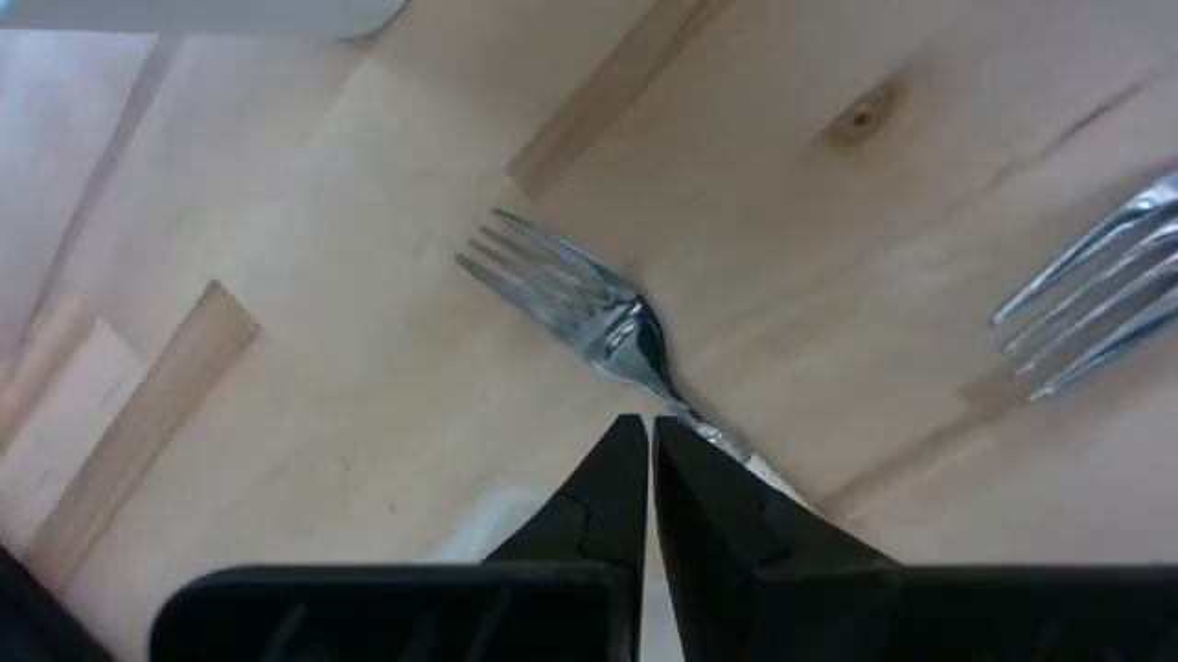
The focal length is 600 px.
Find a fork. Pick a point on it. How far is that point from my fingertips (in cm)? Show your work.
Where the fingertips would meet: pixel (649, 440), depth ≈ 11.0 cm
Fork: pixel (1143, 217), depth ≈ 11.4 cm
Ahead = object depth − fingertip depth = 11.4 − 11.0 = 0.4 cm
Right of the fingertips ≈ 9.6 cm
Down from the fingertips ≈ -4.2 cm
Distance = √(ahead² + right² + down²) = √(0.4² + 9.6² + (-4.2)²) = 10.5 cm
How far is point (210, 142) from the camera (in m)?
0.166
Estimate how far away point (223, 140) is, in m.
0.164
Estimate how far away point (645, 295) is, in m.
0.146
